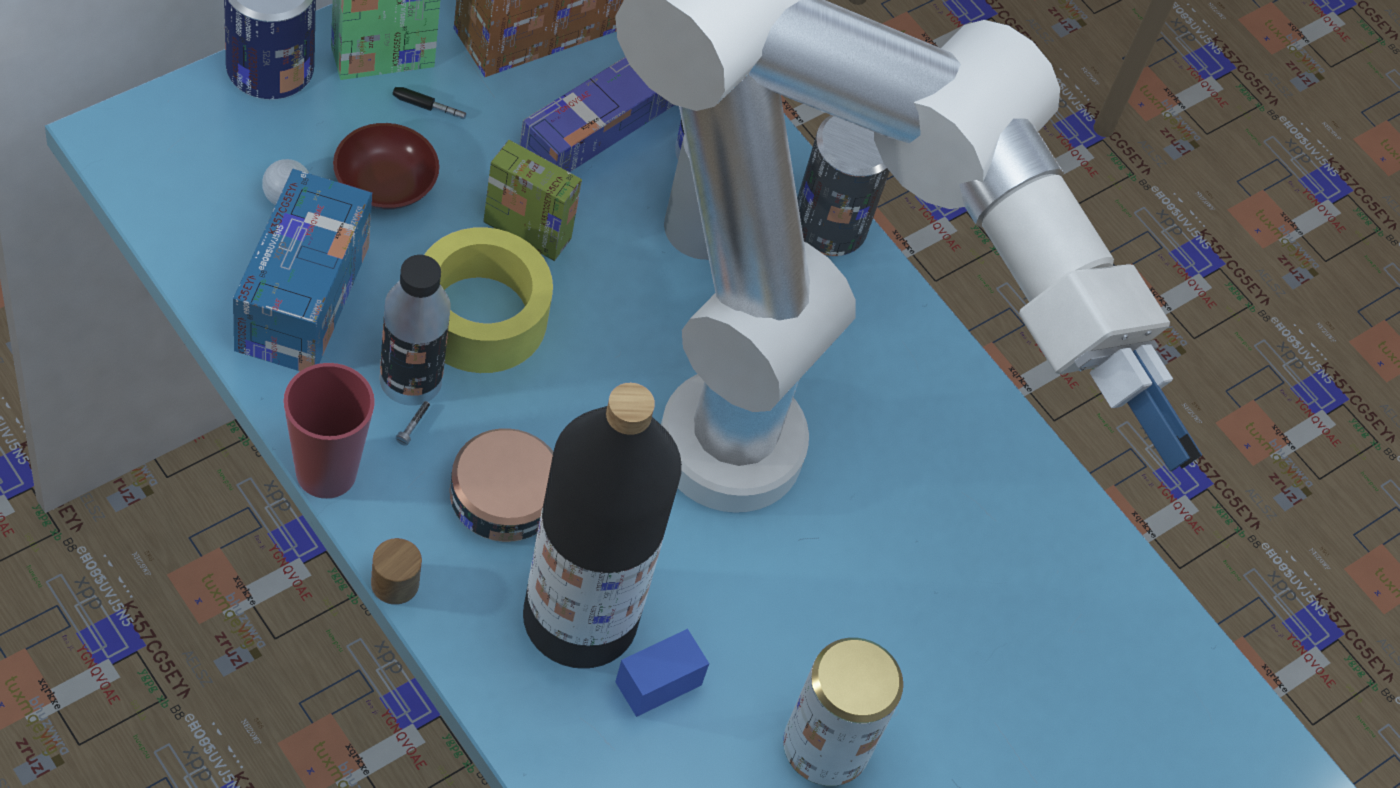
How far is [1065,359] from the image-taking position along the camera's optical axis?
1593 mm

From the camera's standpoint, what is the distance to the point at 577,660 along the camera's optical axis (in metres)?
1.823

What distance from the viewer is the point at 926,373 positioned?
2020 millimetres

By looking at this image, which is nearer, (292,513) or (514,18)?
(514,18)

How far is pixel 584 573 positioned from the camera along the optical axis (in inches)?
67.24

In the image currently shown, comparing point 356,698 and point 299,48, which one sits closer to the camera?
point 299,48

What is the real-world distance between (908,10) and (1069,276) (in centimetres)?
181.2

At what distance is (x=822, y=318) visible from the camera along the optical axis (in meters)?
1.774

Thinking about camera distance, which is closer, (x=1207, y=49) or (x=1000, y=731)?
(x=1000, y=731)

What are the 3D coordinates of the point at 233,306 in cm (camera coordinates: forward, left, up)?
(187.9, 35.7, 6.7)

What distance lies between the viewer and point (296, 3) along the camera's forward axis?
1985 millimetres

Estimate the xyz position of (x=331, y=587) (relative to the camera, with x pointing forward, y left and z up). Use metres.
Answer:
(2.760, 0.414, -0.218)

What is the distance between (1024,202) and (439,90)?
66.1 cm

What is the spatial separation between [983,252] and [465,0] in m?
1.209

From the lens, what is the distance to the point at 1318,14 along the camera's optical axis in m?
3.452

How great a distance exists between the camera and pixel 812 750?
1772mm

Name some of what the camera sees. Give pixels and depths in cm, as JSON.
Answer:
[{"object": "bowl", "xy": [387, 164], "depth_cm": 204.6}, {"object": "bolt", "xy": [411, 426], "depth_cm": 191.2}]

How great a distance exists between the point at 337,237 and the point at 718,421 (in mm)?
332
